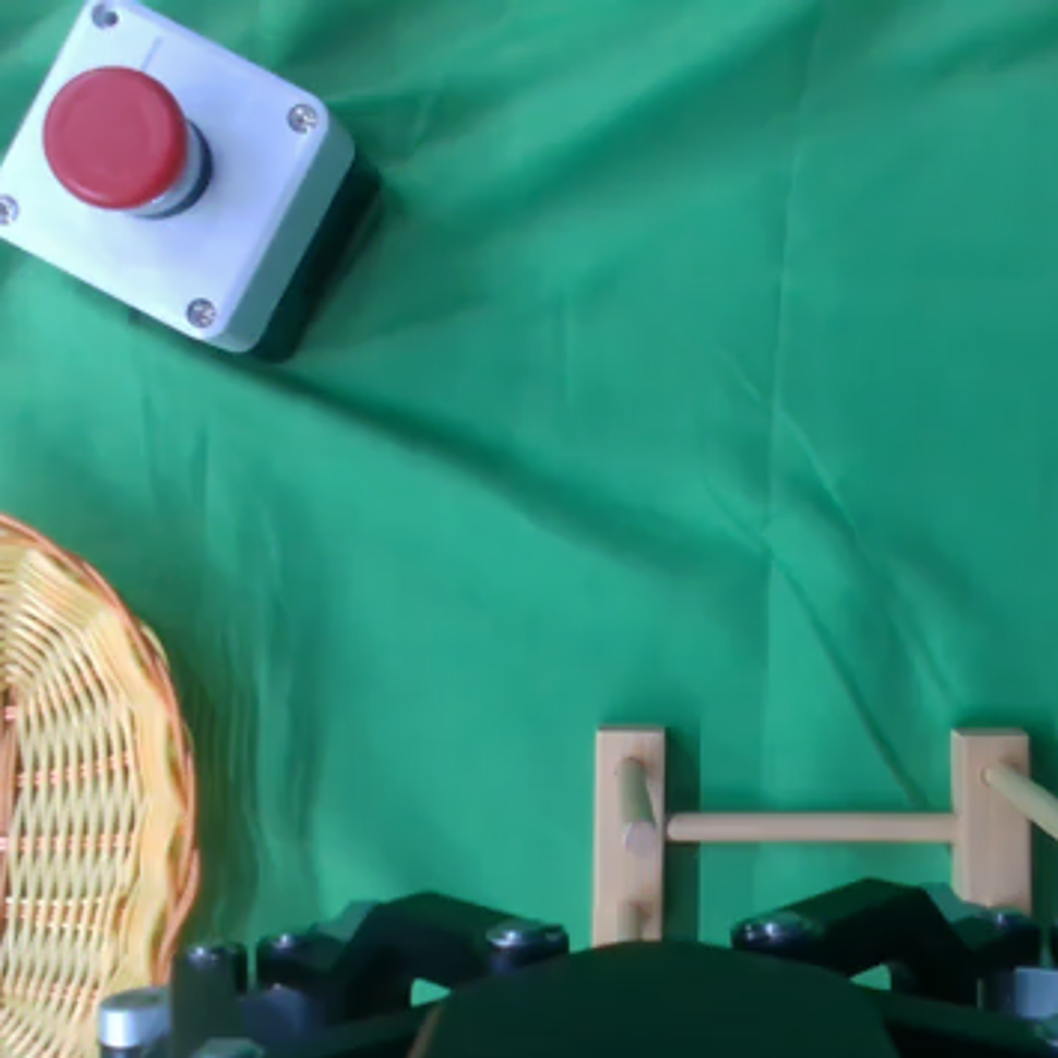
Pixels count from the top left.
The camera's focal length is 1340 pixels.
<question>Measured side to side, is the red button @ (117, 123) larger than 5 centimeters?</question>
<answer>No</answer>
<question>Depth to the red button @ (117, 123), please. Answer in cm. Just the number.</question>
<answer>32.7</answer>
